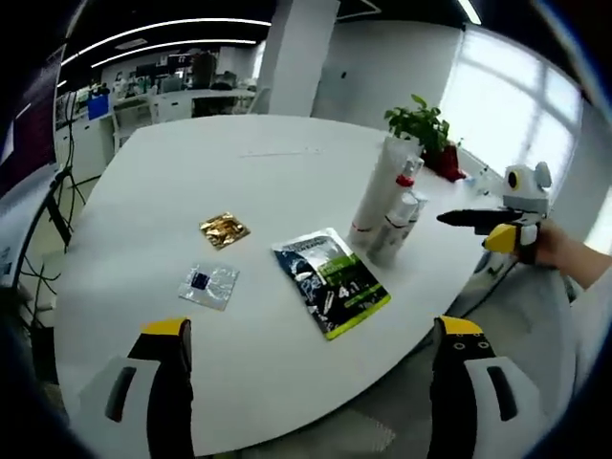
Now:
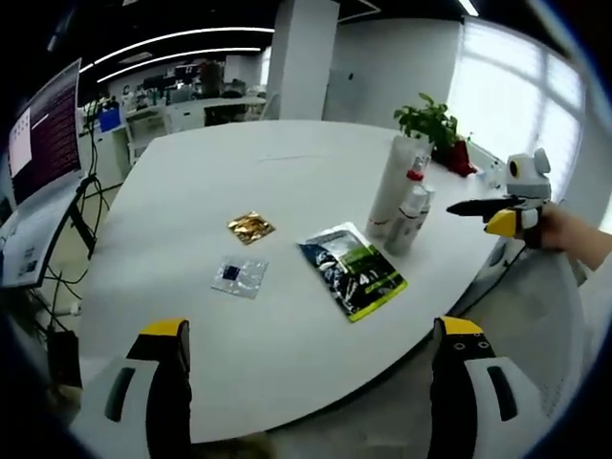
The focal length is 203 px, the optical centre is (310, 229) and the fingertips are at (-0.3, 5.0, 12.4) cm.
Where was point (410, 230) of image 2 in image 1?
[396, 240]
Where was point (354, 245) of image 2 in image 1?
[335, 253]
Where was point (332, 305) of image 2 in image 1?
[307, 320]
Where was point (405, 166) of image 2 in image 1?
[395, 171]
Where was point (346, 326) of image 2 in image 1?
[322, 344]
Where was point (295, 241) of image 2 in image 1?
[271, 247]
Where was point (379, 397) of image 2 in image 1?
[354, 416]
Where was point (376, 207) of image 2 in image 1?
[360, 212]
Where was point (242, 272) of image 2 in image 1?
[211, 280]
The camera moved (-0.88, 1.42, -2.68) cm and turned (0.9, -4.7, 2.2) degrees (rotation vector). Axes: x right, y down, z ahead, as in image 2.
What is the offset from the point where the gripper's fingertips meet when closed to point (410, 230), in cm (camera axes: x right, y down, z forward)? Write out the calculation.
In image 1: (396, 240)
Lens distortion: small
Corrected for the turn = (396, 240) rotated by (-0.9, 4.7, -2.2) degrees = (417, 240)
Shift in y = 240 - 230 = 10 px
Pixels from centre = 240 - 229 = 11 px
Depth = (focal length · move down - pixels from centre · move ahead) / shift = (203 · 1.42 - 11 · (-2.68)) / 10 = (288.26 - (-29.48)) / 10 = 317.74 / 10 = 31.8 cm
Right of the camera ≈ 17.1 cm
Down from the camera ≈ 0.3 cm
Offset = (right, down, depth) - fingertips = (17.1, 0.3, 31.8) - (-0.3, 5.0, 12.4) = (17.4, -4.7, 19.4) cm
Would the fingertips close on that exact spot? no
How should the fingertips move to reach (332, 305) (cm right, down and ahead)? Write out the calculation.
In image 1: (307, 320)
Lens distortion: too large to triangulate
Depth by eye ≈ 25.2 cm
Right of the camera ≈ 2.8 cm
Down from the camera ≈ 10.0 cm
Offset = (right, down, depth) - fingertips = (2.8, 10.0, 25.2) - (-0.3, 5.0, 12.4) = (3.1, 5.0, 12.8) cm
Would the fingertips close on that exact spot? no
